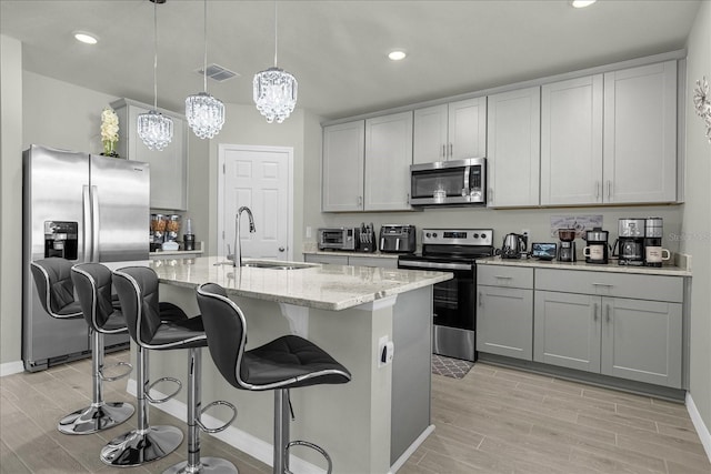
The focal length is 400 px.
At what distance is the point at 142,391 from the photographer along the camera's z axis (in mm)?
2035

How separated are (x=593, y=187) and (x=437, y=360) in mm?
1978

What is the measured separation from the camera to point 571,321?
3.05 meters

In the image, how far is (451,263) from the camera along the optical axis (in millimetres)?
3570

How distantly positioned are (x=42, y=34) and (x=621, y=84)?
4463mm

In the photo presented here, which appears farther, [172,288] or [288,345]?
[172,288]

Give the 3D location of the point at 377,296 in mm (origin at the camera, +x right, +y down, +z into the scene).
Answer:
(83, 230, 1520)

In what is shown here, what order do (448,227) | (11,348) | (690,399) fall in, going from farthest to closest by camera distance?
(448,227) > (11,348) > (690,399)

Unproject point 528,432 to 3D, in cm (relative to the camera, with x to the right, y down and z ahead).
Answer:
(99, 112, 226)

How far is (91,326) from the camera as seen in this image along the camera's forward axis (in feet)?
6.61

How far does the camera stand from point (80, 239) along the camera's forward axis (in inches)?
131

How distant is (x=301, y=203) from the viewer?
471 cm

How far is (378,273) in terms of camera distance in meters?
2.21

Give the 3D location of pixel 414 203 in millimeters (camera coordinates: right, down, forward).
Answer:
(629, -353, 4195)

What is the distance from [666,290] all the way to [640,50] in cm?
180

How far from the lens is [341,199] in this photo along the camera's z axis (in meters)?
4.80

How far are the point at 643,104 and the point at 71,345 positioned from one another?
16.4ft

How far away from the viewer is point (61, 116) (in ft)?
12.6

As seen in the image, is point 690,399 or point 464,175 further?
point 464,175

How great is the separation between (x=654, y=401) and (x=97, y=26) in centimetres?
470

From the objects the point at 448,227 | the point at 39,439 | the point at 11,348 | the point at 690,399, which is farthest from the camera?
the point at 448,227

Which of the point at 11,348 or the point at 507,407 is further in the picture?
the point at 11,348

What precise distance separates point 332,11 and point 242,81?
1.54 m
